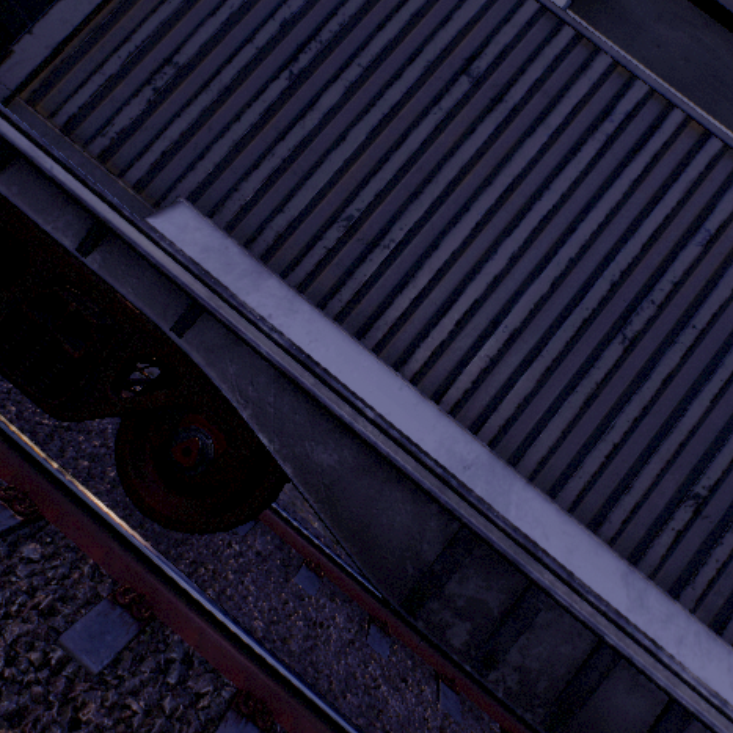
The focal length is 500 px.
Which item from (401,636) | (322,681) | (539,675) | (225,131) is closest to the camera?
(539,675)

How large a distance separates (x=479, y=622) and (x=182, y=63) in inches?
142

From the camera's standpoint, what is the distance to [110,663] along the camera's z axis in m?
2.29

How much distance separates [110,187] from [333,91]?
142 centimetres

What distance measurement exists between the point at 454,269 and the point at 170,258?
1567 millimetres

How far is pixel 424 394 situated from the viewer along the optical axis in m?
2.78

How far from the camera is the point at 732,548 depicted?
2688 millimetres

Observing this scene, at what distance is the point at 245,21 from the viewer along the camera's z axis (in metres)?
3.06

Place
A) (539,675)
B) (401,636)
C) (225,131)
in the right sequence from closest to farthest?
(539,675)
(225,131)
(401,636)

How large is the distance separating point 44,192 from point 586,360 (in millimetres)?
3219

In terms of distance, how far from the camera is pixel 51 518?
8.77ft

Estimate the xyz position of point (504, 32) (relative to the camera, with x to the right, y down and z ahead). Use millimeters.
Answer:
(852, -2052, 2963)

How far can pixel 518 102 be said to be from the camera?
9.62 feet

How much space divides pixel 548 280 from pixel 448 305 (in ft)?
1.98

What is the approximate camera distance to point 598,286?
9.27ft

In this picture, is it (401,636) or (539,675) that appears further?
(401,636)

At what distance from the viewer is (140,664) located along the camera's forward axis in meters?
2.39

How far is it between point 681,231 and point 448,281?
144 cm

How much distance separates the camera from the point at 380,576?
268cm

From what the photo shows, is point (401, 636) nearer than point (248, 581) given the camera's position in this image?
No

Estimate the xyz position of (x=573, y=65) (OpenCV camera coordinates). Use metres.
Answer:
(1.28, -1.86, 2.96)

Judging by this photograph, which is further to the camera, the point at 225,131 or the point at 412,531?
the point at 225,131

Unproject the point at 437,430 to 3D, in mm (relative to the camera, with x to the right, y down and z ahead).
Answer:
(387, 341, 2694)
